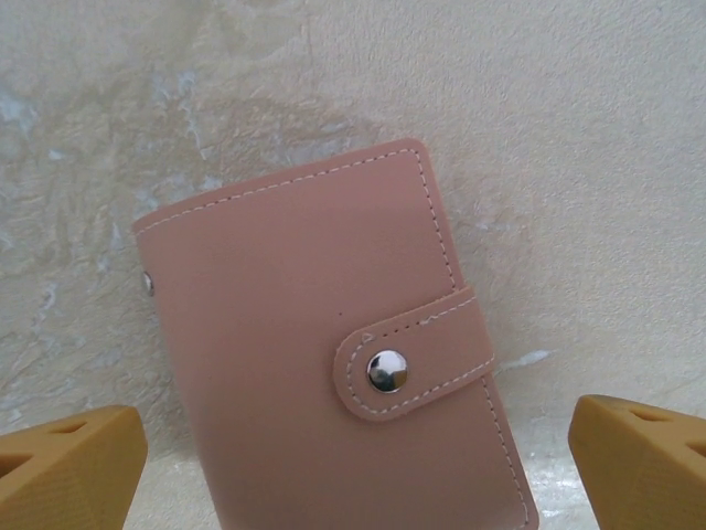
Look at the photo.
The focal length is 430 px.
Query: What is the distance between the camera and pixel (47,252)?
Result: 13 centimetres
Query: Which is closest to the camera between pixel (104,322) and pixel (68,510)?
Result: Pixel (68,510)
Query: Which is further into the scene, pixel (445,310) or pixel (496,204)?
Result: Pixel (496,204)
